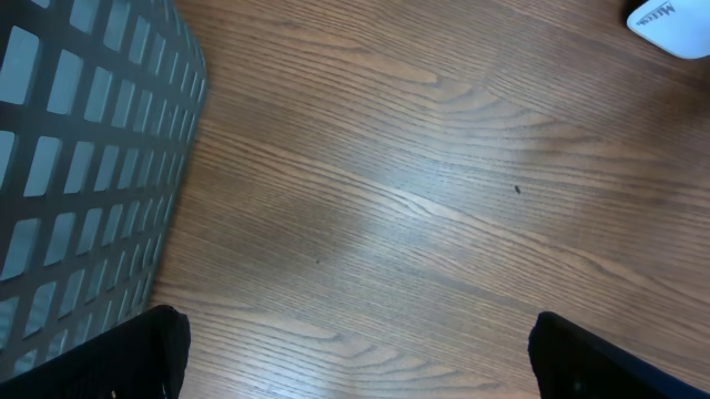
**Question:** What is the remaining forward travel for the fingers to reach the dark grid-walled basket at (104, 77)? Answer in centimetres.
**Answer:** 11.8 centimetres.

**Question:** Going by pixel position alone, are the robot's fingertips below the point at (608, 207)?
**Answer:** Yes.

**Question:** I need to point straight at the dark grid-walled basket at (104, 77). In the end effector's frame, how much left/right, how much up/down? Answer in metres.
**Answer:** Left 0.126 metres, up 0.049 metres.

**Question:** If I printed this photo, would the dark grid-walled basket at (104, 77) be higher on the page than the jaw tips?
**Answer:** Yes.

